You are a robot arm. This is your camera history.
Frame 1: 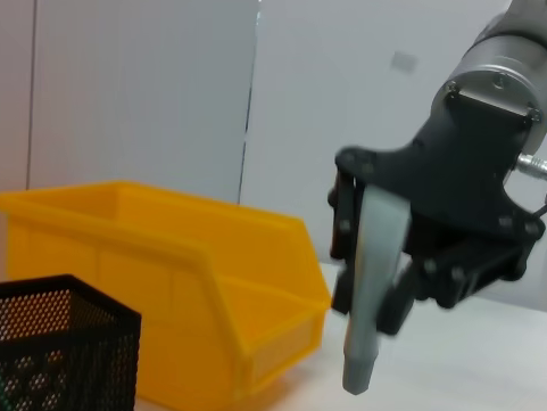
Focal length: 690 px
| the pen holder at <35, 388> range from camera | 29cm |
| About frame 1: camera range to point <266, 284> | 55cm |
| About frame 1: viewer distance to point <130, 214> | 60cm |
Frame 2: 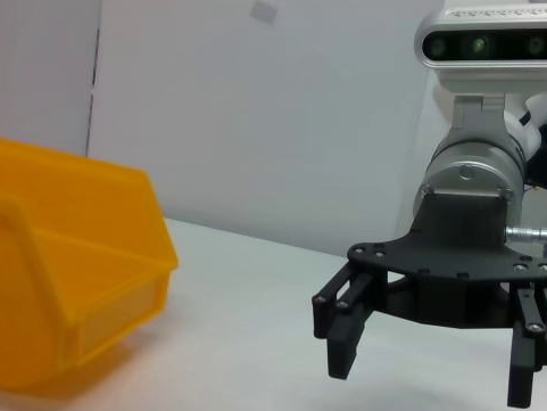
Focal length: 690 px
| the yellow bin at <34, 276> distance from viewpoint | 37cm |
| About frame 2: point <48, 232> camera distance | 51cm |
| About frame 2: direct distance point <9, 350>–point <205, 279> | 28cm |
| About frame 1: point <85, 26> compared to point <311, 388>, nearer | Point <311, 388> |
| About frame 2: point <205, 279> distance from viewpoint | 65cm |
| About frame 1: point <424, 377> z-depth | 57cm |
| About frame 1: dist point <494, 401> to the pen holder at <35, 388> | 37cm |
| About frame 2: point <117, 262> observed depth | 49cm |
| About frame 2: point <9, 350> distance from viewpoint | 39cm |
